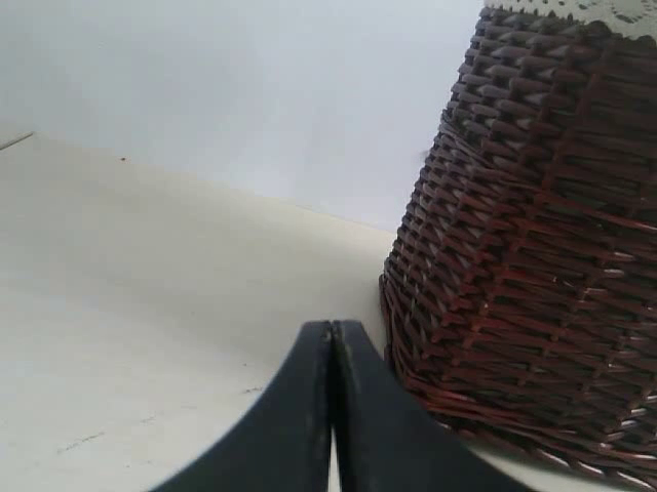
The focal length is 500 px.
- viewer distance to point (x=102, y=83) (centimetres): 63.6
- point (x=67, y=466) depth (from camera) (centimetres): 29.1
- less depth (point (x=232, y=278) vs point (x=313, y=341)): point (x=313, y=341)
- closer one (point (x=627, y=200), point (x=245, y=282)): point (x=627, y=200)
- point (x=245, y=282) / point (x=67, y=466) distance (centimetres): 23.8
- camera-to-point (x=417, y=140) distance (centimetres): 63.7
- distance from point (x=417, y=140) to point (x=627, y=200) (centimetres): 35.9
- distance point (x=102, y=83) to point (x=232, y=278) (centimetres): 32.4
